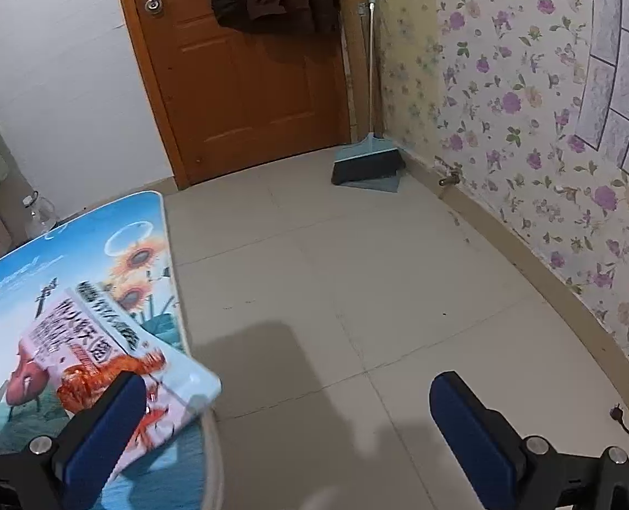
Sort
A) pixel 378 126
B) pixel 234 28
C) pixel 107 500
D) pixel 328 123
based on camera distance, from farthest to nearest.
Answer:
pixel 328 123 > pixel 378 126 > pixel 234 28 > pixel 107 500

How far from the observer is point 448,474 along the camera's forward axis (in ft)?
1.759

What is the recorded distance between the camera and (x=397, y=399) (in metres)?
0.686

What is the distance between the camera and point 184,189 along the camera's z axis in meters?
1.543

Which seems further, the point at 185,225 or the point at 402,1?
the point at 185,225

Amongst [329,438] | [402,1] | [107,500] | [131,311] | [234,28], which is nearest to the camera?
[107,500]

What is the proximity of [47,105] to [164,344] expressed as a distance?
1563mm

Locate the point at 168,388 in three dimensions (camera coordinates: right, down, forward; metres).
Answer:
(-0.071, 0.065, 0.144)

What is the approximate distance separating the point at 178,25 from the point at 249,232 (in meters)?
0.952

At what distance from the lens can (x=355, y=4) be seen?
1.109 m

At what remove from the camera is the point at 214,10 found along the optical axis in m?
1.085

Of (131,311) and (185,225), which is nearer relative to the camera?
(131,311)

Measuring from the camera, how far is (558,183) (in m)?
0.700

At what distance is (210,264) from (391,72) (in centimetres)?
107.0

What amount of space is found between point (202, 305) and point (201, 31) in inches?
44.50

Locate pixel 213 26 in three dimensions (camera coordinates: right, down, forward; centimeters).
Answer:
(-40.3, -98.0, 114.3)

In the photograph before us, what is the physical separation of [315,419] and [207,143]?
1.285 meters

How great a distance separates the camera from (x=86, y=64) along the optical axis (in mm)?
1015

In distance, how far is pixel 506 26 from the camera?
0.639m

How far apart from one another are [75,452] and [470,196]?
3.981ft

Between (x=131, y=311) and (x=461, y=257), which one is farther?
(x=461, y=257)

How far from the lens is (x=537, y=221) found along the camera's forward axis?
819 mm

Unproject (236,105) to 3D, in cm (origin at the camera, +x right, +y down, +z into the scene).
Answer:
(-34.4, -68.6, 140.2)
